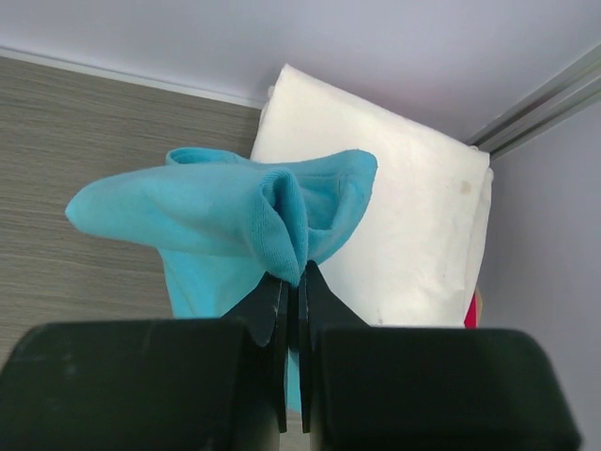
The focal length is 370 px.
Which one is more distant from the lens: point [58, 235] or point [547, 25]? Answer: point [58, 235]
Which one is more distant from the lens: point [173, 409] or point [295, 41]? Answer: point [295, 41]
Has the cream t-shirt seen at [413, 216] got more than 7 in of space between it and the camera? Answer yes or no. Answer: yes
Let me check the distance from the cream t-shirt seen at [413, 216] to point [439, 54]. Answer: 6.0 in
Tell me the distance from the camera to point [439, 54]. Answer: 13.3 in
